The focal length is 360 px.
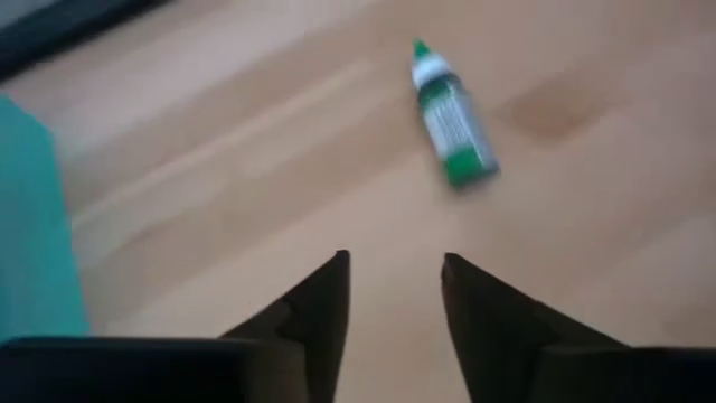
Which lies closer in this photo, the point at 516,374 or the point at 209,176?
the point at 516,374

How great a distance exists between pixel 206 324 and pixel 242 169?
0.116 m

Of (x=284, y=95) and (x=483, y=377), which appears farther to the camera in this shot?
(x=284, y=95)

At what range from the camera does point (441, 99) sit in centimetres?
26.5

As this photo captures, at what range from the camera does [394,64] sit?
299 millimetres

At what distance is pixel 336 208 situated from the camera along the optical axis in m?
0.270

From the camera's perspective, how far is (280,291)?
10.10 inches

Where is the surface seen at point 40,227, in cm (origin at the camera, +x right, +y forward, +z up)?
(-22.2, 24.9, -1.6)

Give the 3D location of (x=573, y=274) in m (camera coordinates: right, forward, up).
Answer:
(0.148, 0.251, -0.049)

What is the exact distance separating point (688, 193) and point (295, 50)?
0.322m

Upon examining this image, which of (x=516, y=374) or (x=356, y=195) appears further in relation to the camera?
(x=356, y=195)

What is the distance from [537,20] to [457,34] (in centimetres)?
7.0

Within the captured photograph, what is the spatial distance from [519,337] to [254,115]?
27.3cm

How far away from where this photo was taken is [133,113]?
0.298 metres

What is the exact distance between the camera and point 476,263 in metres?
0.256

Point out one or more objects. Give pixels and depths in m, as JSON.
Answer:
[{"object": "green bottle", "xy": [452, 116], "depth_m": 0.260}]

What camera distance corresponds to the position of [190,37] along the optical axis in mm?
314

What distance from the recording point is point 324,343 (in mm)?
69
